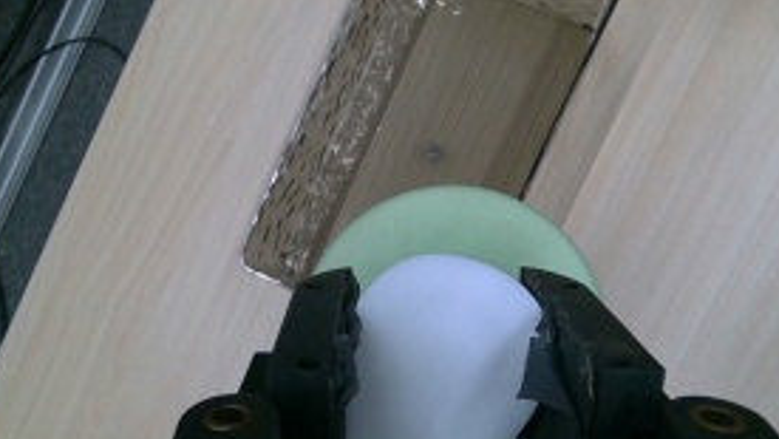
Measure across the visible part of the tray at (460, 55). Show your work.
Physical size ≈ 16.7 cm
Opposite edges: (323, 70), (534, 167)
Size in the image = √((534 − 323)² + (167 − 70)²) = 232 px
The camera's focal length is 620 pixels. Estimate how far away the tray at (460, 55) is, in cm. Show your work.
Distance = focal length × physical size / size in the image = 620 × 16.7 / 232 = 44.6 cm
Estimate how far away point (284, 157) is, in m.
0.405
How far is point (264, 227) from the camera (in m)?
0.424
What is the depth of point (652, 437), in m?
0.077
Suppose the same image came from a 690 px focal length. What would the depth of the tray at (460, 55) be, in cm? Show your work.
Distance = focal length × physical size / size in the image = 690 × 16.7 / 232 = 49.7 cm
